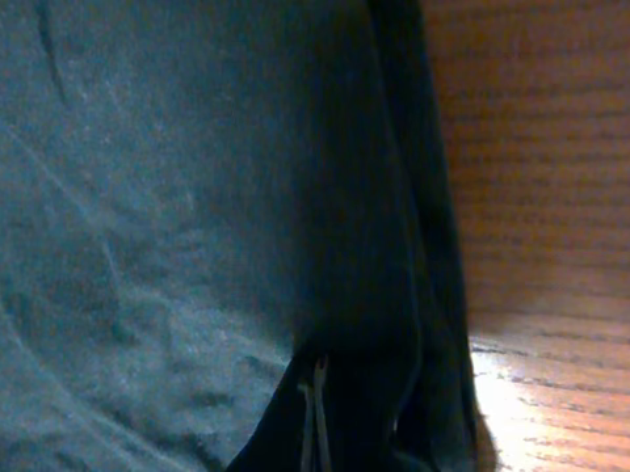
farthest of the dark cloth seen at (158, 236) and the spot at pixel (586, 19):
The dark cloth seen at (158, 236).
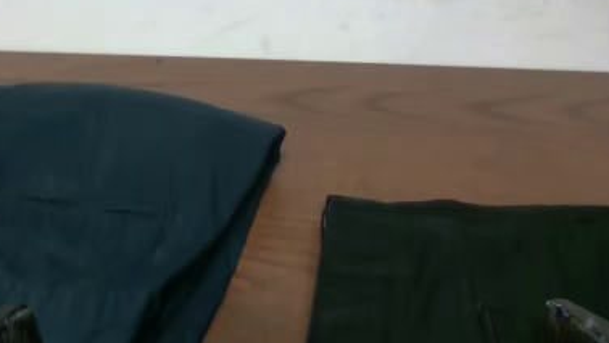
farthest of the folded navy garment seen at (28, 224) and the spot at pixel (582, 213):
The spot at pixel (582, 213).
